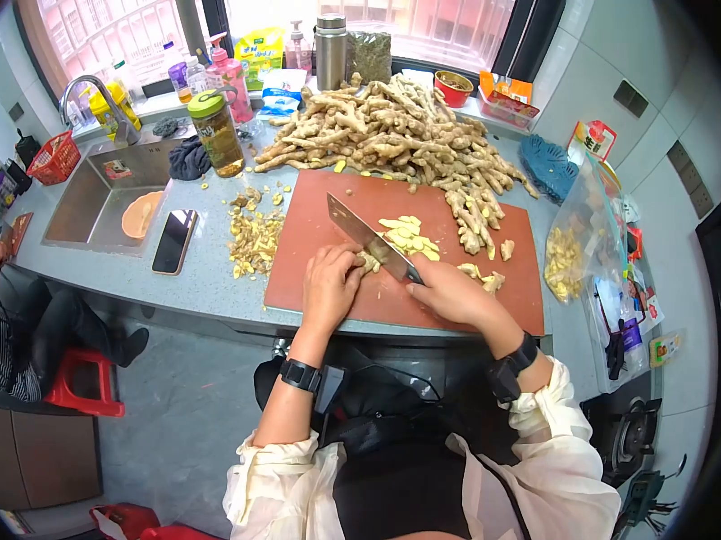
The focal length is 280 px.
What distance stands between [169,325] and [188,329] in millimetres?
109

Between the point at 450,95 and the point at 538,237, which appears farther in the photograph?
the point at 450,95

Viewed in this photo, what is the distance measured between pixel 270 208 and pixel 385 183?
24.0 centimetres

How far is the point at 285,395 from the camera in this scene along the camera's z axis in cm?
34.0

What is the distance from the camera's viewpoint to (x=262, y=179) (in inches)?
21.70

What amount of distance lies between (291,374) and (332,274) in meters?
0.153

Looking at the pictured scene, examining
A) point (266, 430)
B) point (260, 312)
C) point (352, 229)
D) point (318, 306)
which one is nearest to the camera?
point (266, 430)

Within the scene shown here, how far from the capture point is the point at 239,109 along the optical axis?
1.924ft

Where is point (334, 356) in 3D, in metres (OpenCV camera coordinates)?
(-0.062, 0.216, 0.661)

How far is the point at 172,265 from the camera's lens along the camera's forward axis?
1.470ft

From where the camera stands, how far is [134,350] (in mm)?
1054

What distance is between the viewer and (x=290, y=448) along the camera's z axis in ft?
0.953

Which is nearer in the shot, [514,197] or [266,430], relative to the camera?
[266,430]

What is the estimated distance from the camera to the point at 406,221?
511 millimetres

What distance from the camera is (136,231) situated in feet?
2.236

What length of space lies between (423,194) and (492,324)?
32.4 centimetres

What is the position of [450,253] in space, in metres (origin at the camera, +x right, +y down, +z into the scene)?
(0.170, -0.029, 0.502)

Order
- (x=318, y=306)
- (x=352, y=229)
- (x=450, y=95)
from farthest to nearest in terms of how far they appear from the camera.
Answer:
1. (x=450, y=95)
2. (x=352, y=229)
3. (x=318, y=306)

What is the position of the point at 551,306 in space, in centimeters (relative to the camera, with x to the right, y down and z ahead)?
(41.4, 8.1, 48.9)

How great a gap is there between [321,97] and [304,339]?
0.526m

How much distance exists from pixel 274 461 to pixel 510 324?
1.143 ft

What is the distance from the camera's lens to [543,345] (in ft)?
1.604
